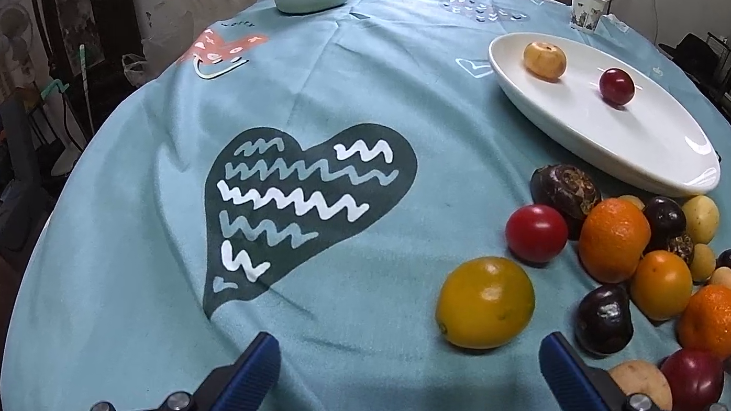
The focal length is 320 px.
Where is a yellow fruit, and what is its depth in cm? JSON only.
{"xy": [485, 301], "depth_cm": 11.7}
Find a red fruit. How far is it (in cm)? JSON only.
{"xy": [538, 230], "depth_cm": 14.8}
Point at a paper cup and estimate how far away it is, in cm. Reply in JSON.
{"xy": [587, 8], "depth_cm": 41.1}
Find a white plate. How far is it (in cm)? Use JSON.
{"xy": [651, 145], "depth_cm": 23.5}
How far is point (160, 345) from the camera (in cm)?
12.4
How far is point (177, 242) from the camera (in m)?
0.143
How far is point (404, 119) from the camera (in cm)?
22.8
